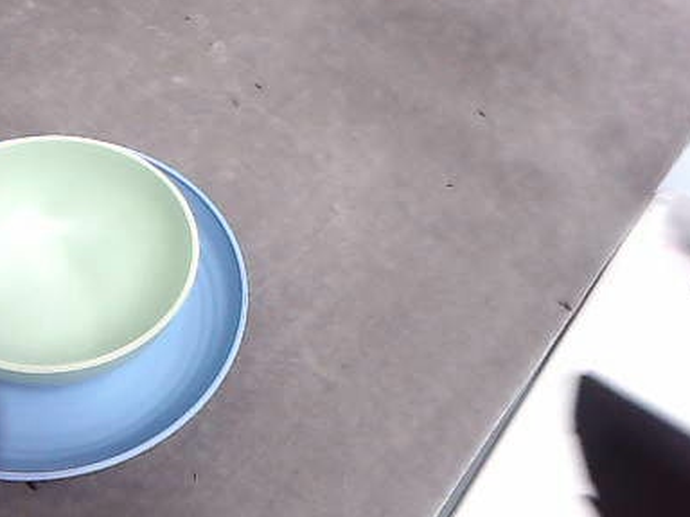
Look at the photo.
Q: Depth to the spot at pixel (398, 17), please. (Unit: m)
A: Roughly 0.644 metres.
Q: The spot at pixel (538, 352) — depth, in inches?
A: 19.4 inches, roughly.
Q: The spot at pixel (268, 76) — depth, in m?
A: Close to 0.569 metres.
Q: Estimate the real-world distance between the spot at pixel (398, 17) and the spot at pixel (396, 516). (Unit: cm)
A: Straight line: 39.3 centimetres.
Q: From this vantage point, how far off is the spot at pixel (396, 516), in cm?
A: 41.5 centimetres or so.
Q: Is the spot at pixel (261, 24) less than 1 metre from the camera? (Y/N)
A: Y.
